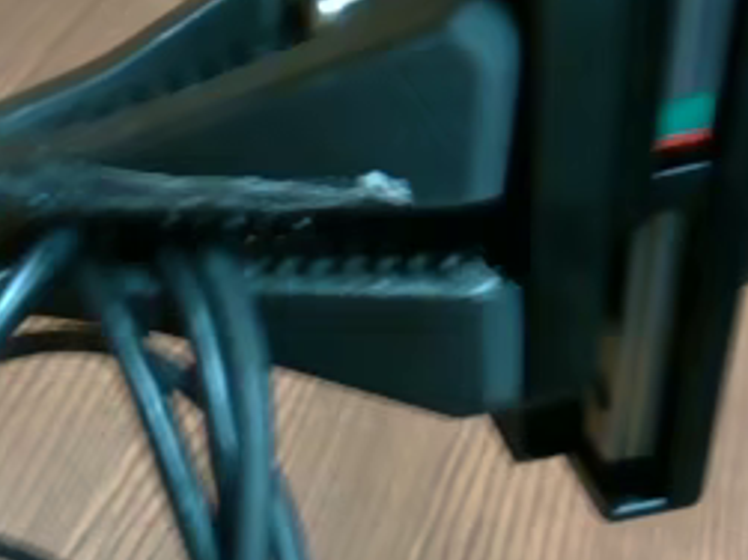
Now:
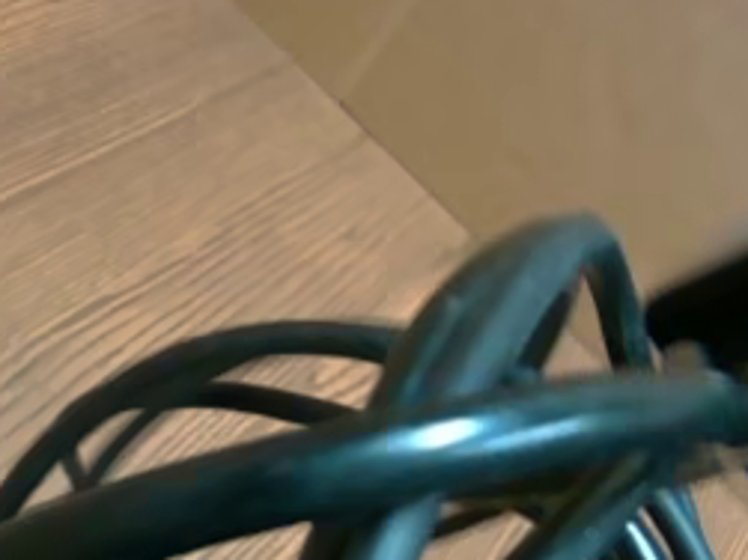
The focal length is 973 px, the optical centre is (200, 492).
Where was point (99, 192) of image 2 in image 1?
out of view
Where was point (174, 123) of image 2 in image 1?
[20, 87]
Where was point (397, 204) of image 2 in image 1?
hidden
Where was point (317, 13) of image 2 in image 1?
out of view
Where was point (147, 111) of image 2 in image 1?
out of view
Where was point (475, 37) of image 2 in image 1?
out of view
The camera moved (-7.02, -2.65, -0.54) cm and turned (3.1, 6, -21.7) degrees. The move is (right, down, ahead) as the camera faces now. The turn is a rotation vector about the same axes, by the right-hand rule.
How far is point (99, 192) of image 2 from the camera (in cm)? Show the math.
Same point in image 1: out of view, so can't triangulate
Estimated depth ≈ 62.4 cm
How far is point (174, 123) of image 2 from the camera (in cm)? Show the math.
Same point in image 1: (20, 87)
Lens distortion: small
Without the rotation = (20, 87) rotated by (-3.1, -6, 21.7) degrees = (74, 84)
Disparity in x = 74 - 174 = -100 px
Pixels from centre = 74 - 200 = -126 px
Depth = (focal length × move right - pixels from centre × move ahead) / disparity = (973 × (-7.02) - (-126) × (-0.54)) / (-100) = (-6830.46 - 68.04) / (-100) = -6898.5 / (-100) = 69.0 cm
